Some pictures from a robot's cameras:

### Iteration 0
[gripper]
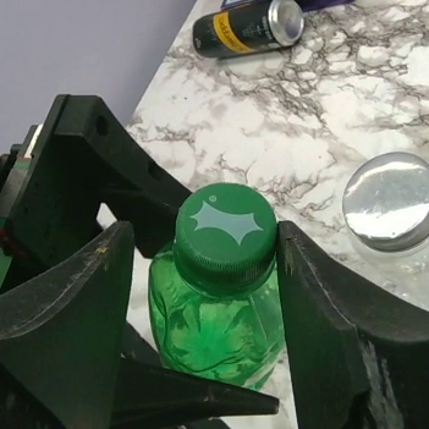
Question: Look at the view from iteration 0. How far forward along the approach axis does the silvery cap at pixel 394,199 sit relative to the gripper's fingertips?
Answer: ~6.6cm


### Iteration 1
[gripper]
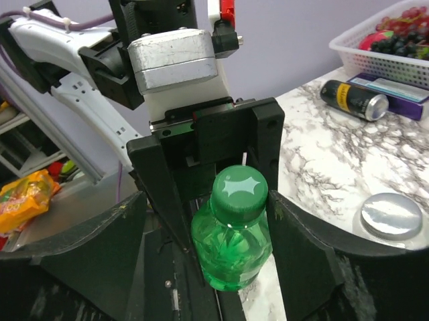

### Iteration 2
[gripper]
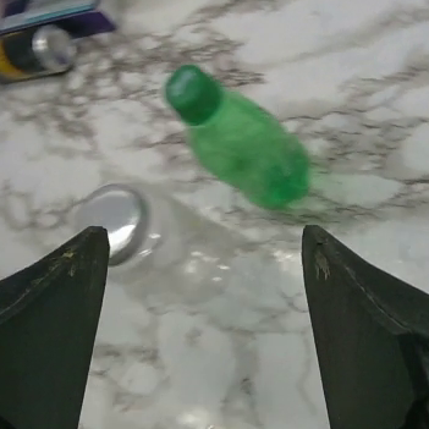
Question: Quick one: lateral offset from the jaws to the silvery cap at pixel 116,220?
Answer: left 6.2cm

